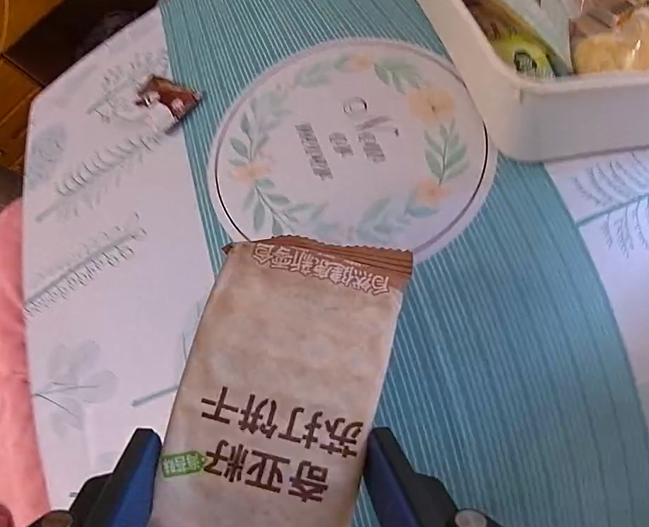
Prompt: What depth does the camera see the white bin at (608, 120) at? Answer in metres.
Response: Approx. 0.188 metres.

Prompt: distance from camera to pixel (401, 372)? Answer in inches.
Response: Approx. 9.0 inches.

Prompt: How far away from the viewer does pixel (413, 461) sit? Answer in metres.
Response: Approx. 0.211 metres.

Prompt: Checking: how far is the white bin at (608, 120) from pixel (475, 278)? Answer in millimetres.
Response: Approx. 121 millimetres.

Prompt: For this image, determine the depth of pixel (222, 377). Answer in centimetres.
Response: Approx. 11.0 centimetres.

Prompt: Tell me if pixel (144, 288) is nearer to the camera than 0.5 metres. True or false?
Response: True.

